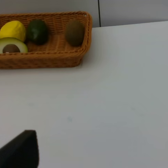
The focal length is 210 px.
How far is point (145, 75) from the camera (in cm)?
51.4
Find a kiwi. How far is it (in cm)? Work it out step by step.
Pixel: (75, 32)
Endpoints: (74, 19), (74, 46)
Size in the image = 46 - 19 = 27 px
Actual size ≈ 7.2 cm
Distance from the camera = focal length × actual size / size in the image = 210 × 7.2 / 27 = 56.0 cm
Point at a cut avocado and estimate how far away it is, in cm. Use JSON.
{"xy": [10, 46], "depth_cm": 52.1}
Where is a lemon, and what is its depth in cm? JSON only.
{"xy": [13, 30], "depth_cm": 55.7}
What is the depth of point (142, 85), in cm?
49.2
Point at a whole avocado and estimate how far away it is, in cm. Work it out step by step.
Pixel: (37, 31)
Endpoints: (37, 19), (37, 44)
Size in the image = 44 - 19 = 25 px
Actual size ≈ 6.9 cm
Distance from the camera = focal length × actual size / size in the image = 210 × 6.9 / 25 = 58.0 cm
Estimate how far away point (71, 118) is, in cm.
44.0
